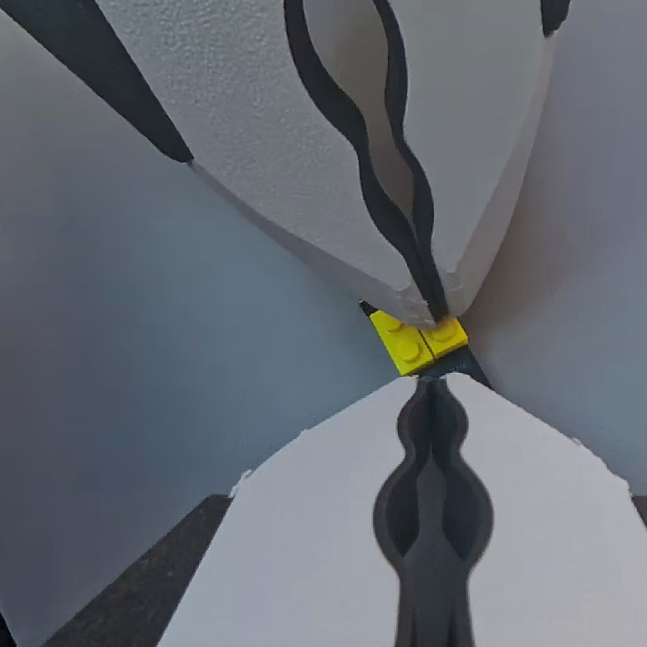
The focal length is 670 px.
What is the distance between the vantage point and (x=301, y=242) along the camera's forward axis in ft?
0.406

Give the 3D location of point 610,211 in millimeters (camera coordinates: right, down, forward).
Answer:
(66, -25, 152)

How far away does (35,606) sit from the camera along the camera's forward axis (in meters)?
0.162

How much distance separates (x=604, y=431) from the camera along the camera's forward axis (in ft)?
0.441

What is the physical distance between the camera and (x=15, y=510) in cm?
17.3

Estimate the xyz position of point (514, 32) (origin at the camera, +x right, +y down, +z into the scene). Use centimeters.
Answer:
(2.9, -4.2, 10.4)

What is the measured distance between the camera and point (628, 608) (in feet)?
0.226

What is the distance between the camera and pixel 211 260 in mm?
181

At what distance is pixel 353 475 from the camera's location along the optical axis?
0.097 meters

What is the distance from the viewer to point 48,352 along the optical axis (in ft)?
0.611

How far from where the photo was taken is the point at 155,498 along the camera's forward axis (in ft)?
0.533
